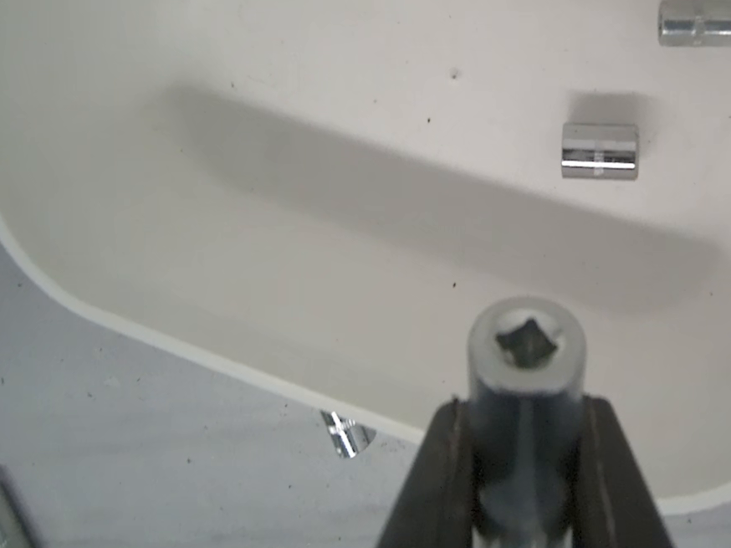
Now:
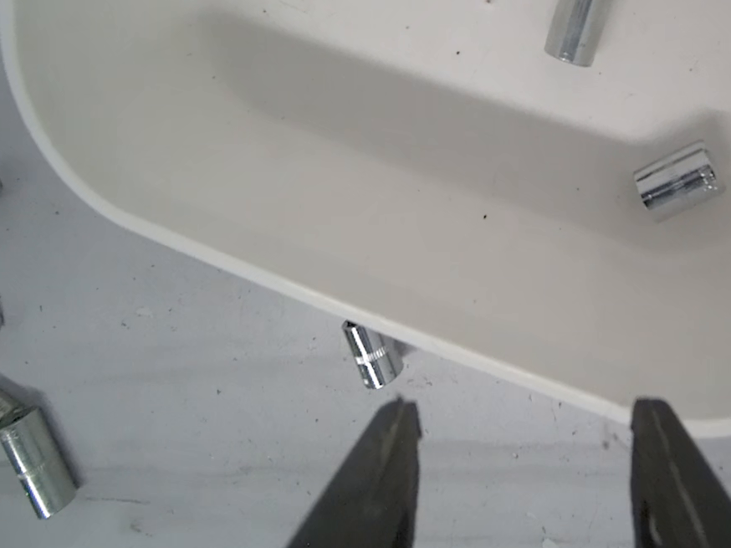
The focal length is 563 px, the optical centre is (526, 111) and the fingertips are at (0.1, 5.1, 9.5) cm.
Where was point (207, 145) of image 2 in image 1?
[172, 222]
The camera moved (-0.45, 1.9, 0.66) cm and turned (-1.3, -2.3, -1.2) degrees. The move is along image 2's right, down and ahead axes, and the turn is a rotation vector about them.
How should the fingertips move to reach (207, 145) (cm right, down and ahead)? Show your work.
Match in image 1: (172, 222)
Lens distortion: small, but non-square pixels can throw off triangulation
Depth ≈ 20.1 cm
Right of the camera = (x − centre x) × depth ÷ focal length = (207 − 526) × 20.1 ÷ 563 = -11.4 cm
Down from the camera = (y − centre y) × depth ÷ focal length = (145 − 111) × 20.1 ÷ 563 = 1.2 cm
From the fingertips = (right, down, depth) − fingertips = (-11.4, 1.2, 20.1) − (0.1, 5.1, 9.5) = (-11.5, -3.9, 10.6) cm
Would the fingertips close on that exact spot? no
